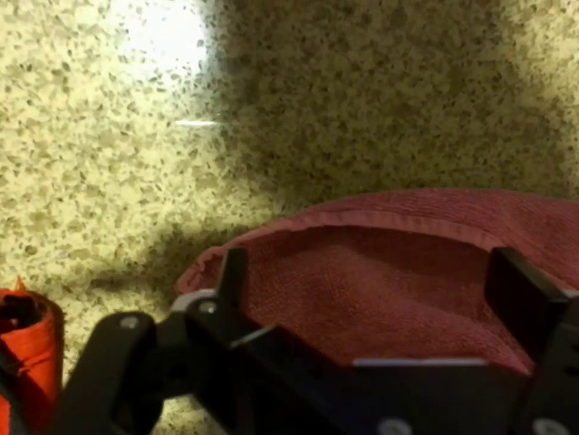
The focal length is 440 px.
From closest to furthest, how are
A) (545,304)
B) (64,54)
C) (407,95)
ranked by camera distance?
(545,304) → (64,54) → (407,95)

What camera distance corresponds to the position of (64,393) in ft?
0.278

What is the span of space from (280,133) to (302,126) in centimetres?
1.1

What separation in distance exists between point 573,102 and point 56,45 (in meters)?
0.246

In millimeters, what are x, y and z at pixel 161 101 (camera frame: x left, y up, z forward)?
(57, 52, 198)

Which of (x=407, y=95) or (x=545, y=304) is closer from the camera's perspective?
(x=545, y=304)

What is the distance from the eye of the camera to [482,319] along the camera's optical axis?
22.7 cm

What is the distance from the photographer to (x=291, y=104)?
0.206m

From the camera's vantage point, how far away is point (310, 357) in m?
0.089

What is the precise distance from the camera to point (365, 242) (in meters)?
0.215

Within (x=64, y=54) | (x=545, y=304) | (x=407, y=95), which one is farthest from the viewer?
(x=407, y=95)

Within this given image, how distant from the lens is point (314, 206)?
0.687ft

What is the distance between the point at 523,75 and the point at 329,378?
0.201m

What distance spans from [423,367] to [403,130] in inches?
5.63

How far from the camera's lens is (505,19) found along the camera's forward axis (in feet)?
0.699

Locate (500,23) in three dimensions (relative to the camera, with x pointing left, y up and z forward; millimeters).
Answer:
(-101, 93, 213)

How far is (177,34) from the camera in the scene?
194mm

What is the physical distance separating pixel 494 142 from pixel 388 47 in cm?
7.2

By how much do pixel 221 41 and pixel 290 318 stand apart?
13.2 cm

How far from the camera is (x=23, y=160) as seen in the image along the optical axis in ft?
0.634

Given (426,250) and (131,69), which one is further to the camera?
(426,250)

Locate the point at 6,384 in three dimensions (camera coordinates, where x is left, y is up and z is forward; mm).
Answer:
(113, -67, 177)

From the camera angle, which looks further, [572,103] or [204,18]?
[572,103]
